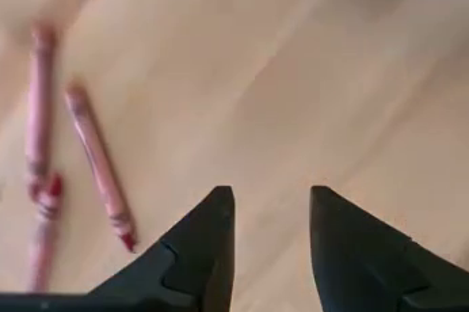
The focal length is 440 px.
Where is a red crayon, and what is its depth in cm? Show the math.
Location: (75, 94)
Opposite edges: (71, 83), (131, 251)
Size in the image = √((131 − 71)² + (251 − 83)²) = 178 px
True size ≈ 9.5 cm
Distance = focal length × true size ÷ size in the image = 440 × 9.5 ÷ 178 = 23.5 cm
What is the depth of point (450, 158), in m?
0.21
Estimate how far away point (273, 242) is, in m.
0.23
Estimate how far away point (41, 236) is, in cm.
24.0
